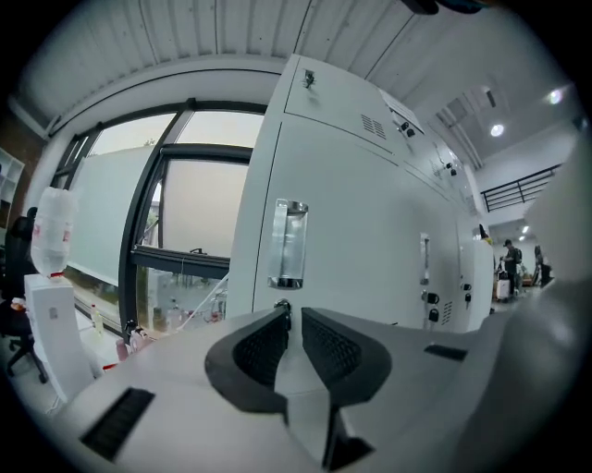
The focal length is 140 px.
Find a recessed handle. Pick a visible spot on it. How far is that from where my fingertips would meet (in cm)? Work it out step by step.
Where the fingertips would meet: pixel (303, 301), depth ≈ 11.0 cm
Recessed handle: pixel (289, 245), depth ≈ 16.7 cm
Forward = object depth - fingertip depth = 16.7 - 11.0 = 5.7 cm
Right of the fingertips ≈ -1.4 cm
Down from the fingertips ≈ -4.5 cm
Distance = sqrt(forward^2 + right^2 + down^2) = sqrt(5.7^2 + (-1.4)^2 + (-4.5)^2) = 7.4 cm
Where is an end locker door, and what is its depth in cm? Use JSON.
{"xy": [361, 221], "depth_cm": 19.9}
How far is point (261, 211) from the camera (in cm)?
16.6
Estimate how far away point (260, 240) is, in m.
0.161
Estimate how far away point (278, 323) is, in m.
0.090
